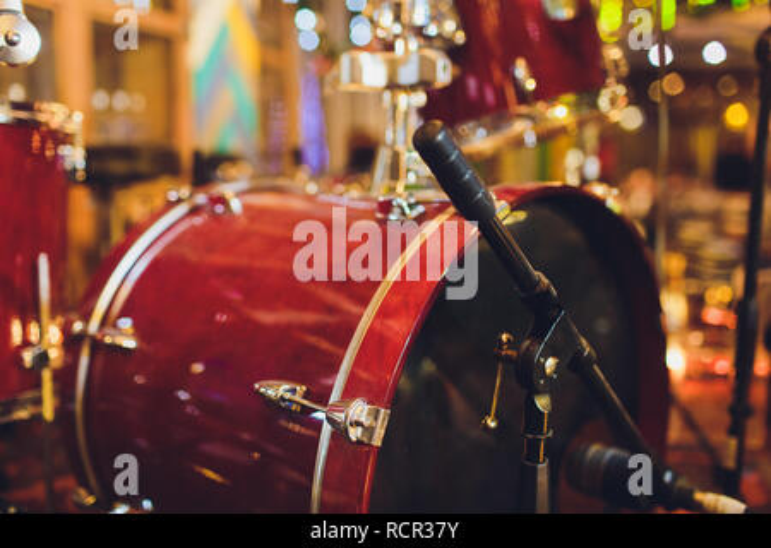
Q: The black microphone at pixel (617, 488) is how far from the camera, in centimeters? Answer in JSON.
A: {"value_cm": 102}
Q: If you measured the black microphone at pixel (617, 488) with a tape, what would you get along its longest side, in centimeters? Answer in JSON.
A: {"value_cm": 18}
